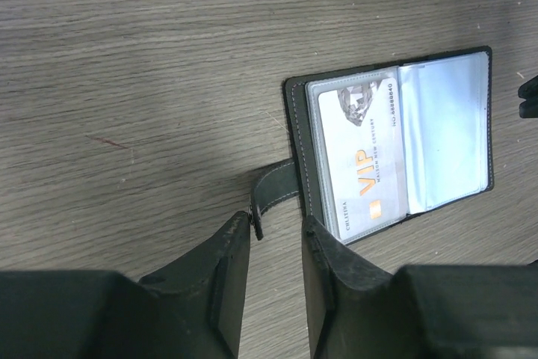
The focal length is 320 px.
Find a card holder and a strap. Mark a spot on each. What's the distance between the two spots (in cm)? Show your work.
Card holder: pixel (390, 120), depth: about 19.0 cm
Strap: pixel (276, 185), depth: about 17.5 cm
Offset across the image: about 7.7 cm
Depth offset = 19.0 - 17.5 = 1.5 cm
Distance = sqrt(offset across the image^2 + depth offset^2) = sqrt(7.7^2 + 1.5^2) = 7.8 cm
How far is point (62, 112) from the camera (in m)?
0.131
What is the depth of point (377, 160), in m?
0.191
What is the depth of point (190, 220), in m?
0.162
